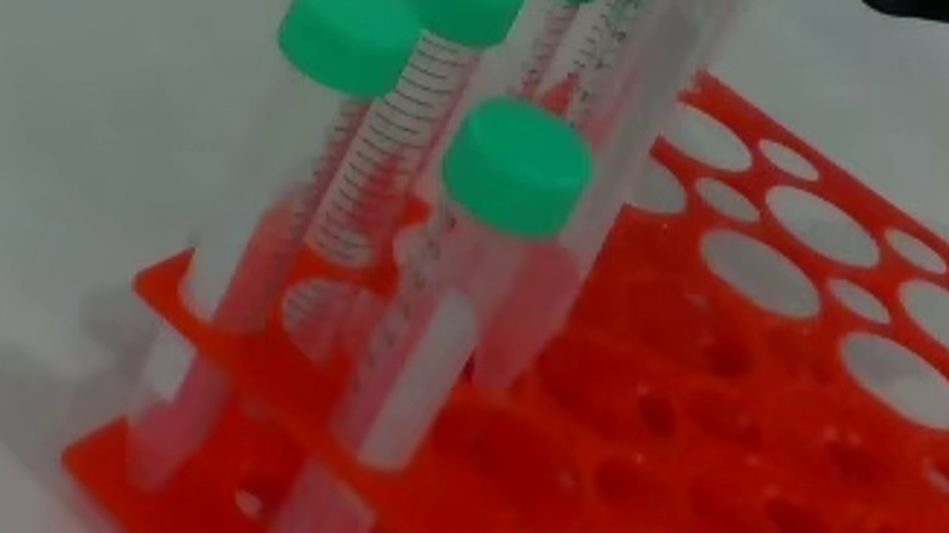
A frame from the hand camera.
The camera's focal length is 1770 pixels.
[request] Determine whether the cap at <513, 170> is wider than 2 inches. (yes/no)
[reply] no
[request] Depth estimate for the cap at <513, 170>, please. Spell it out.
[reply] ten inches
